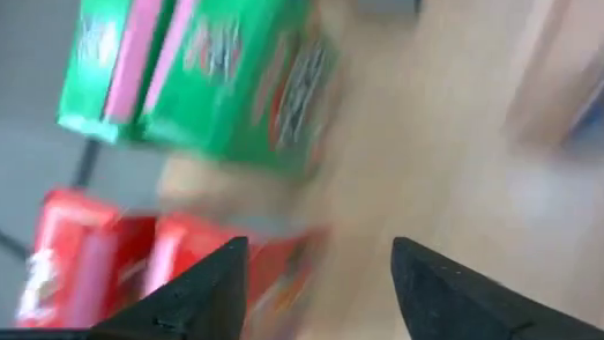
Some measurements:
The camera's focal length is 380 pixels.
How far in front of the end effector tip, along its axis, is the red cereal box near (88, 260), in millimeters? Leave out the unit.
30
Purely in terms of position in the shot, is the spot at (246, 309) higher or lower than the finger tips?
Lower
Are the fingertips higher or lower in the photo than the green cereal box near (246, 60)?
Lower
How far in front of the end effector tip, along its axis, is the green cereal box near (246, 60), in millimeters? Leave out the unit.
39
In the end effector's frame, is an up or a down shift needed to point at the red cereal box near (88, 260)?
down
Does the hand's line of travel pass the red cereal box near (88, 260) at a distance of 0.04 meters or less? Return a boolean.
False
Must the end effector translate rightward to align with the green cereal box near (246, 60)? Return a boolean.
False
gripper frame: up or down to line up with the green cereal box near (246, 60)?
up
